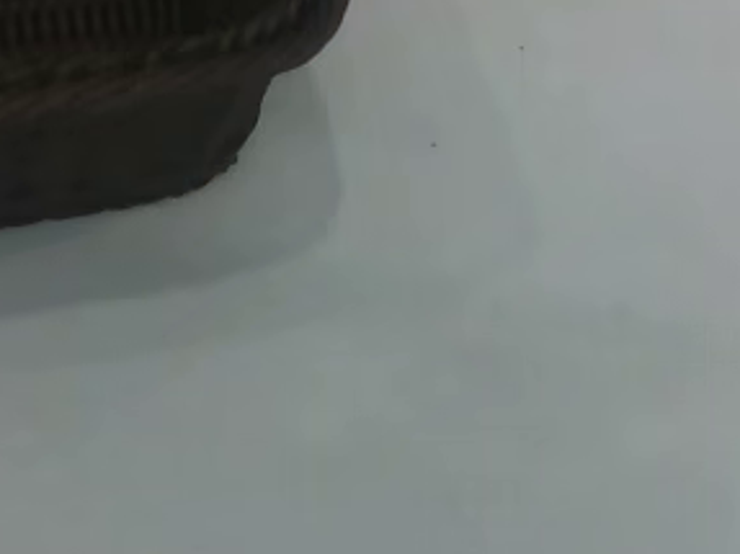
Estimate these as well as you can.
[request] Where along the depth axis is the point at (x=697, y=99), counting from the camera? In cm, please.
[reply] 57.9
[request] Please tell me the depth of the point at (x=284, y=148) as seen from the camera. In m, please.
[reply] 0.546
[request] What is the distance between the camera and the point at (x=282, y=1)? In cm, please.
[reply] 44.0
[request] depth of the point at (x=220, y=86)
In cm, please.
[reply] 43.6
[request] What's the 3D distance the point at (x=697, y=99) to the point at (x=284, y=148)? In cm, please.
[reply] 15.3
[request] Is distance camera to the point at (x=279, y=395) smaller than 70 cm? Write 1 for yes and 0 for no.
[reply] 1
